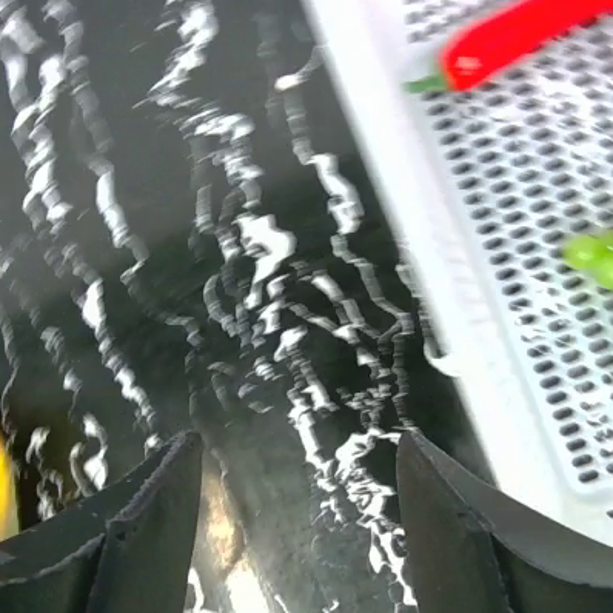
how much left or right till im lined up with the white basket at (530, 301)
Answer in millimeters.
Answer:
Estimate: 131 mm right.
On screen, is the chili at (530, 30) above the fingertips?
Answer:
Yes.
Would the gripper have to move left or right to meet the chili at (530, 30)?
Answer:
Looks like right.
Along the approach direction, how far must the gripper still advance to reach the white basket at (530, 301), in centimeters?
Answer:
Close to 16.9 cm.
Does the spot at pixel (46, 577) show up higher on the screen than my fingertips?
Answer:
No.
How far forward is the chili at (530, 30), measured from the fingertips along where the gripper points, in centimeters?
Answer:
About 26.1 cm.
